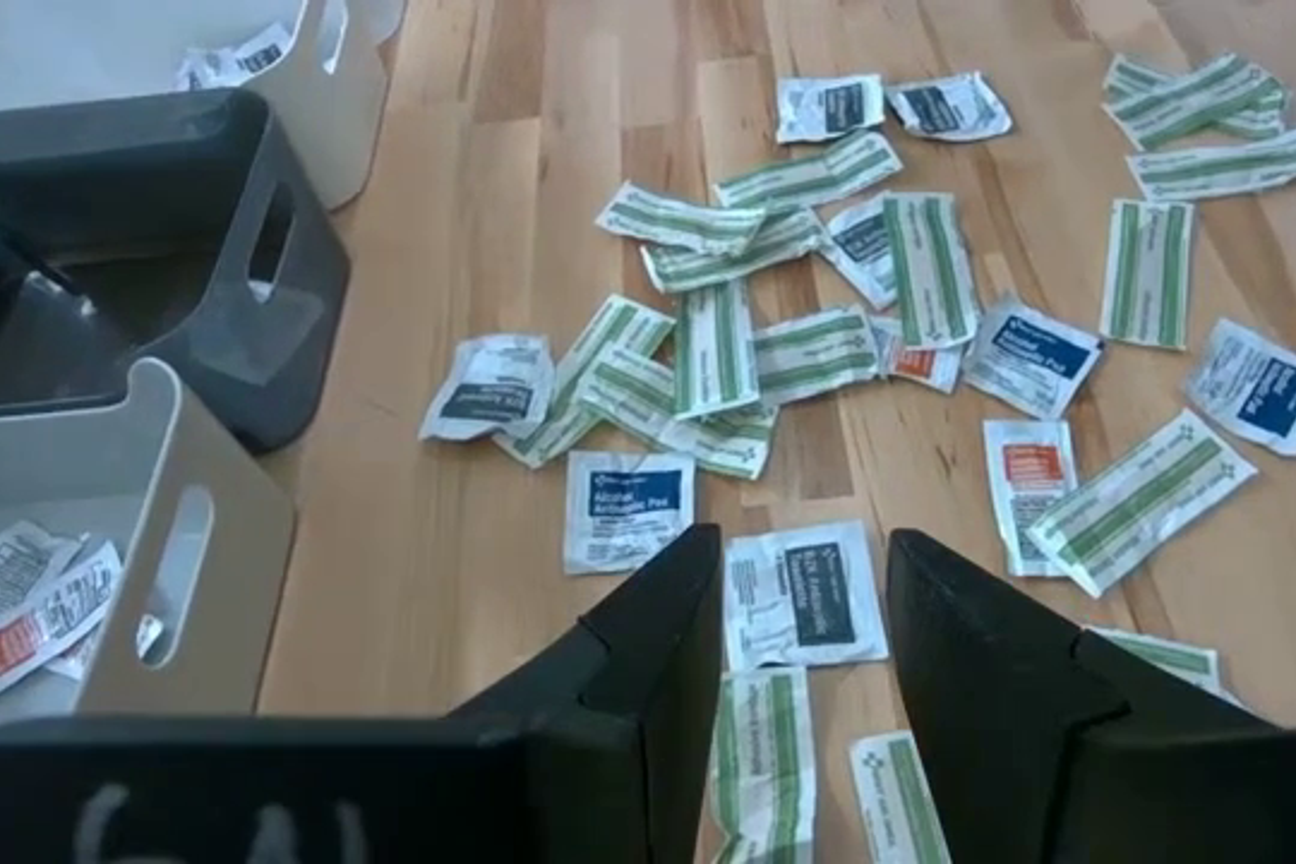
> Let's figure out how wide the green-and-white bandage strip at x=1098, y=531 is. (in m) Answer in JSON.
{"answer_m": 0.031}
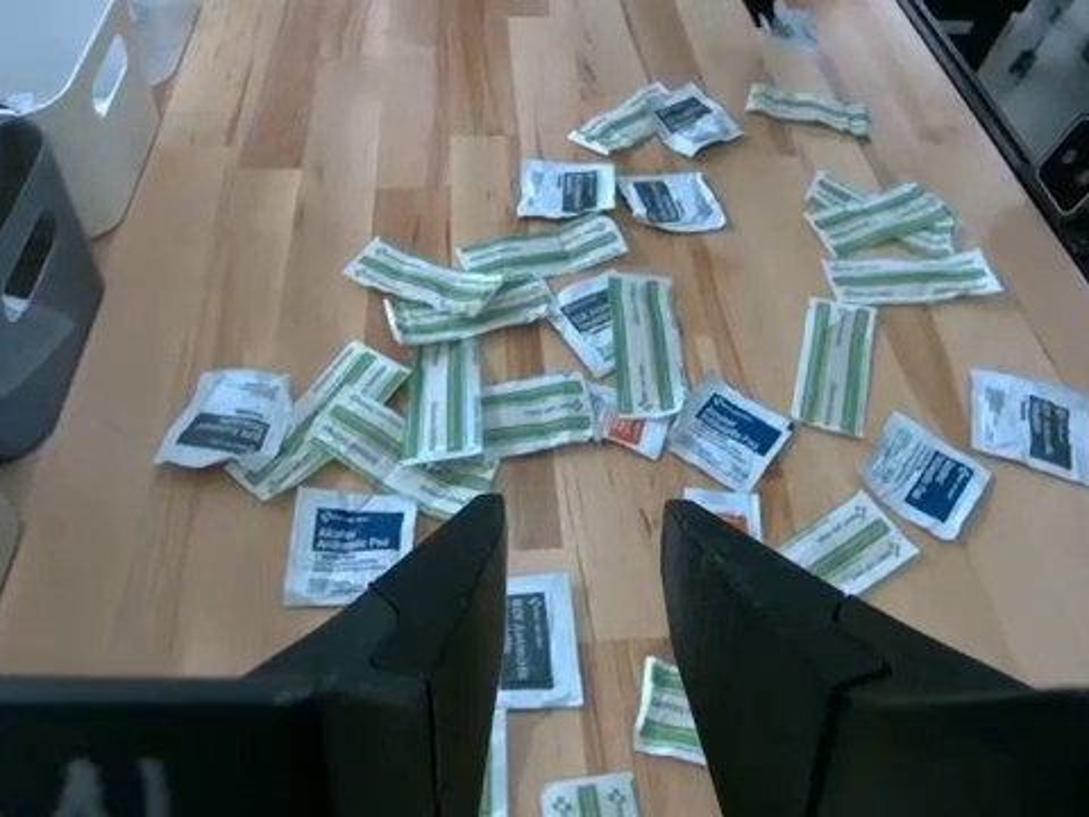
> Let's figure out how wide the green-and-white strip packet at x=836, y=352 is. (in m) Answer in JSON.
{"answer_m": 0.036}
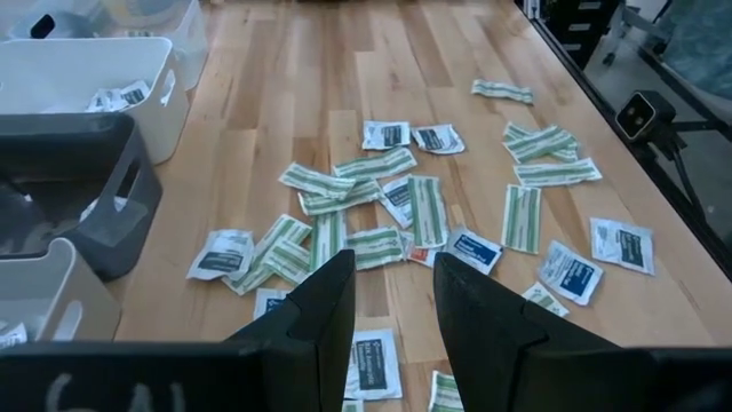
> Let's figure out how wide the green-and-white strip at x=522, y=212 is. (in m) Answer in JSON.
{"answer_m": 0.036}
